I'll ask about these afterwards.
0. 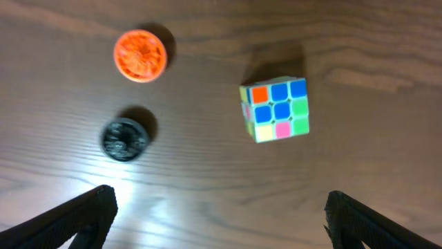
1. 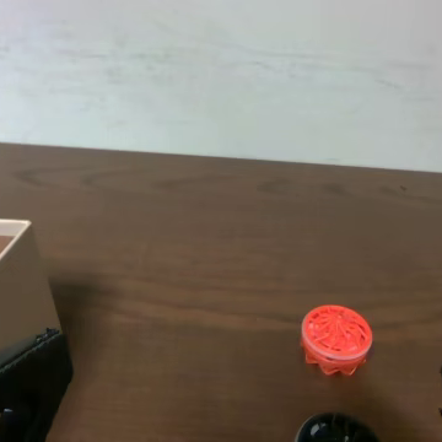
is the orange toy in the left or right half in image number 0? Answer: Left
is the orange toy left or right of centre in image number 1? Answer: Right
